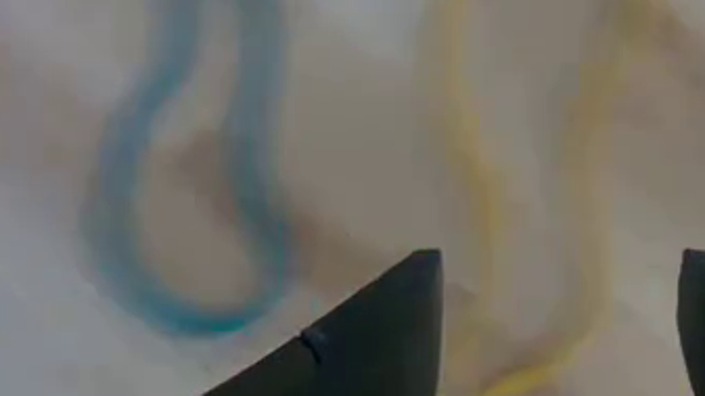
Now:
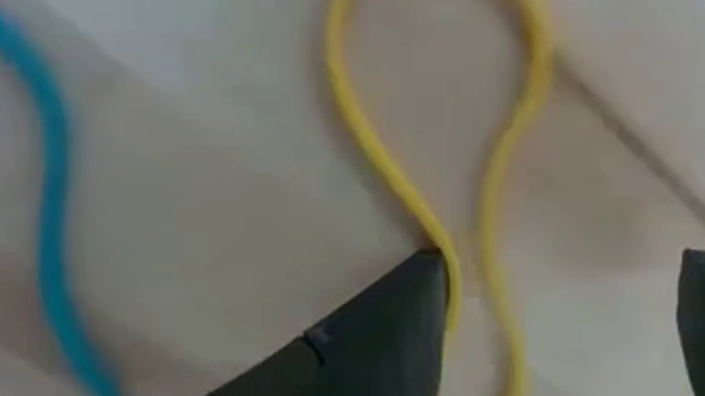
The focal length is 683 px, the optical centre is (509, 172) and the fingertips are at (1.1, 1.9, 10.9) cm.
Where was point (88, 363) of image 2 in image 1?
[266, 226]
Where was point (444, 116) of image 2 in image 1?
[549, 54]
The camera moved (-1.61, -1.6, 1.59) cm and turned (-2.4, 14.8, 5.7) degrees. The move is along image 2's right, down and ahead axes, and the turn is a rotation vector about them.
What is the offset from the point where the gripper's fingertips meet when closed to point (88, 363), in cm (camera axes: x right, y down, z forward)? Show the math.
In image 1: (266, 226)
Lens distortion: small
With the camera's turn undone = (266, 226) rotated by (2.4, -14.8, -5.7) degrees = (50, 239)
Disparity in y = 239 − 363 = -124 px
Pixels from centre = 239 − 172 = 67 px
Depth = (focal length × move down − pixels from centre × move ahead) / disparity = (683 × (-1.6) − 67 × 1.59) / (-124) = (-1092.8 − 106.53) / (-124) = -1199.33 / (-124) = 9.7 cm
Right of the camera = (x − centre x) × depth / focal length = (88 − 509) × 9.7 / 683 = -6.0 cm
Down from the camera = (y − centre y) × depth / focal length = (363 − 172) × 9.7 / 683 = 2.7 cm
From the fingertips = (right, down, depth) − fingertips = (-6.0, 2.7, 9.7) − (1.1, 1.9, 10.9) = (-7.1, 0.8, -1.2) cm
Is that point where the fingertips would close? no
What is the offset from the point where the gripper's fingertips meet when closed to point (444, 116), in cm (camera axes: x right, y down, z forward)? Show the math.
In image 1: (549, 54)
Lens distortion: small
With the camera's turn undone = (549, 54) rotated by (2.4, -14.8, -5.7) degrees = (357, 27)
Disparity in y = 27 − 116 = -89 px
Pixels from centre = 27 − 172 = -145 px
Depth = (focal length × move down − pixels from centre × move ahead) / disparity = (683 × (-1.6) − (-145) × 1.59) / (-89) = (-1092.8 − (-230.55)) / (-89) = -862.25 / (-89) = 9.7 cm
Right of the camera = (x − centre x) × depth / focal length = (444 − 509) × 9.7 / 683 = -0.9 cm
Down from the camera = (y − centre y) × depth / focal length = (116 − 172) × 9.7 / 683 = -0.8 cm
From the fingertips = (right, down, depth) − fingertips = (-0.9, -0.8, 9.7) − (1.1, 1.9, 10.9) = (-2.0, -2.7, -1.2) cm
Is that point where the fingertips would close? no
